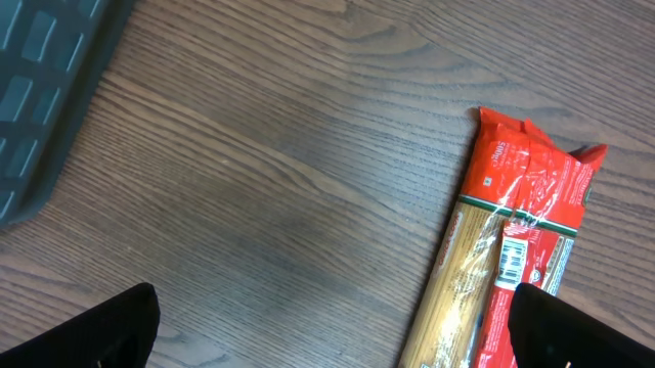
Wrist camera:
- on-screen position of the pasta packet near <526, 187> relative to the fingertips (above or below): above
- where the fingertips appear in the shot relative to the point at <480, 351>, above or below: above
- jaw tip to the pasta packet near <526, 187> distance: 18 cm
